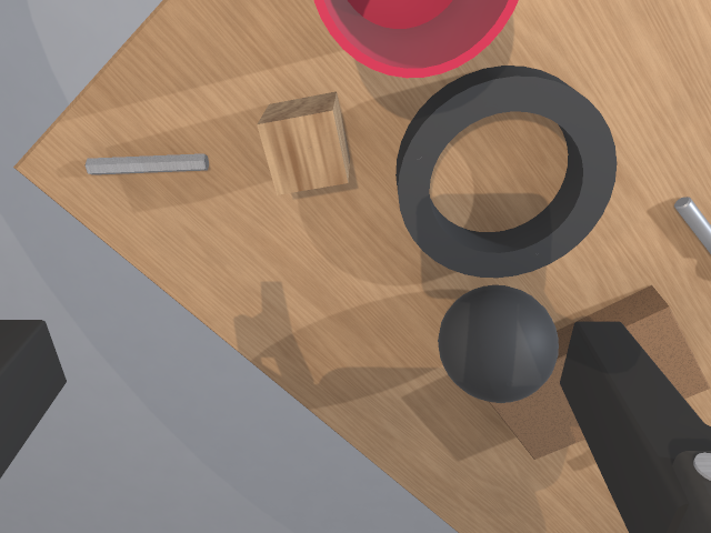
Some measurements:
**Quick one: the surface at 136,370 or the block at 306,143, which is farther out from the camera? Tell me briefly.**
That would be the surface at 136,370.

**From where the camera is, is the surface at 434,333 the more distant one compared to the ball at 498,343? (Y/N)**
Y.

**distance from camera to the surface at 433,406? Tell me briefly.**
386 millimetres.

